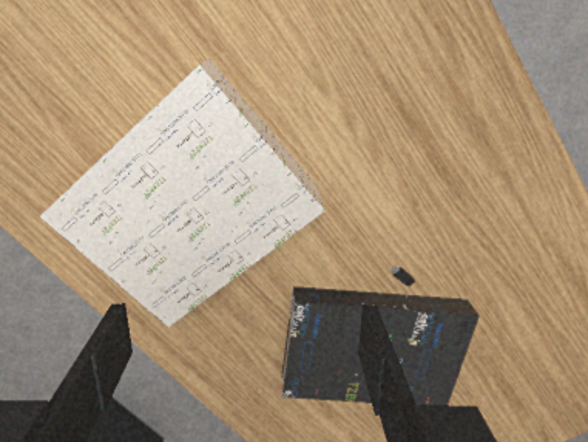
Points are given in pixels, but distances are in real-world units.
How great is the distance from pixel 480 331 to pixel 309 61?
375 mm

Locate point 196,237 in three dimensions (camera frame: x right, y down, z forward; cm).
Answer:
(-8.9, 1.5, 37.5)

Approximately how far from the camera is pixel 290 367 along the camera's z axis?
1.616 ft

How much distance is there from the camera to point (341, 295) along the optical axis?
47.7 centimetres

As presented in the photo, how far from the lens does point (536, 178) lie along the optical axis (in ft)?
1.462

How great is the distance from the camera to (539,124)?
422 mm

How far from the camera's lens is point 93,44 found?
36.2 cm

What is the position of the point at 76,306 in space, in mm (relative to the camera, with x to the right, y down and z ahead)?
(-848, 334, 1586)

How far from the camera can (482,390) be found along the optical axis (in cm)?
56.6

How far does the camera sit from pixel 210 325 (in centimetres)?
49.9

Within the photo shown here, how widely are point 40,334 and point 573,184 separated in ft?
5.985

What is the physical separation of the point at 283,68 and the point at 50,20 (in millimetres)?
209

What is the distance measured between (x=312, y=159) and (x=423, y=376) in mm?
289

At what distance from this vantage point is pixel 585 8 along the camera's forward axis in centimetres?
126.8
